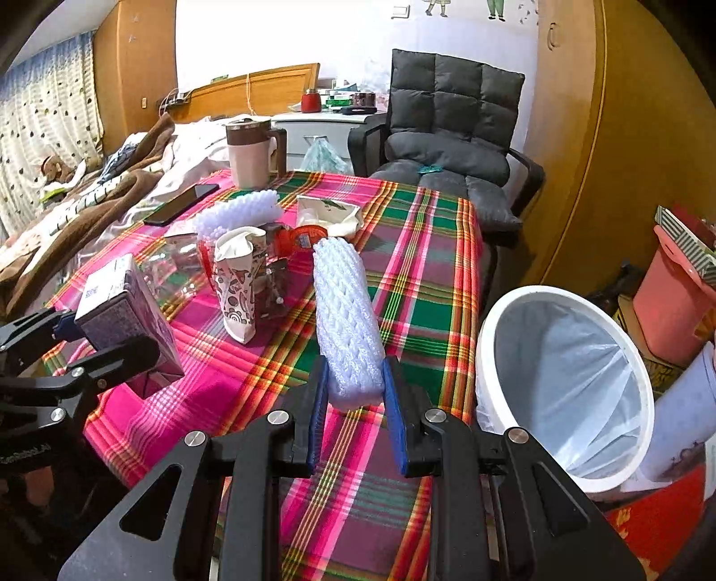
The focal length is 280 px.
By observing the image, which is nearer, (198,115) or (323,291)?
(323,291)

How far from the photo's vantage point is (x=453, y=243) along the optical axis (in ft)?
1.115

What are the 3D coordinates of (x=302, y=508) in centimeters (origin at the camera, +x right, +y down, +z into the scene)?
(-3.0, 12.9, 12.8)

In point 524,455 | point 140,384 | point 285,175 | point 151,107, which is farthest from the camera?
point 151,107

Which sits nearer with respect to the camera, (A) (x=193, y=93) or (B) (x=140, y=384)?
(B) (x=140, y=384)

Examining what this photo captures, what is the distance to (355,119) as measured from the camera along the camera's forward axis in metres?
0.800

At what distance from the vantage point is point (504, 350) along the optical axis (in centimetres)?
28.7

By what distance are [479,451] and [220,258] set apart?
189 millimetres

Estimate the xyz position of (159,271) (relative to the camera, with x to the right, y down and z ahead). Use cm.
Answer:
(-20.8, -2.6, 24.6)

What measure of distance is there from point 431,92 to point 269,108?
3.307 ft

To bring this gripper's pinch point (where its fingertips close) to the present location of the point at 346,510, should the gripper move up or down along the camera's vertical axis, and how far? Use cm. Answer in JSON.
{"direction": "down", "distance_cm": 9.2}

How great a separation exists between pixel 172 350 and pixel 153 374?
0.021 meters

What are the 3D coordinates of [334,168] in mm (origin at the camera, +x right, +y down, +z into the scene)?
(-59, -464, 927)

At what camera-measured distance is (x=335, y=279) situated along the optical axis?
0.497 ft

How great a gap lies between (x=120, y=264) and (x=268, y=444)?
13.6cm

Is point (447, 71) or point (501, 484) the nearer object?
point (501, 484)

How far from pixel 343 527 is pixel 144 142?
1.725 meters

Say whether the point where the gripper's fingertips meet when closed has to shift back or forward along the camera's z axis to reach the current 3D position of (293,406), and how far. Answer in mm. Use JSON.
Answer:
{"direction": "back", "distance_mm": 45}

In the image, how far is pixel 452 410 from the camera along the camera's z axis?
177mm

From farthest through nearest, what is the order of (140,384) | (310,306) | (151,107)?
(151,107)
(310,306)
(140,384)

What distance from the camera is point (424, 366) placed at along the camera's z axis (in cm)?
20.8

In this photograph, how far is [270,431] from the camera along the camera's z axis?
0.231 ft

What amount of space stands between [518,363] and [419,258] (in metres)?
0.194

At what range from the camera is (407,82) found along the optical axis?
0.647 m

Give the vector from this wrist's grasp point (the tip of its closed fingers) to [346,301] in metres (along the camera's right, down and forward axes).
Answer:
(-0.004, -0.034, 0.012)

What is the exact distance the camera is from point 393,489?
0.139m

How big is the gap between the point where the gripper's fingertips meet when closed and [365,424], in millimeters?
67
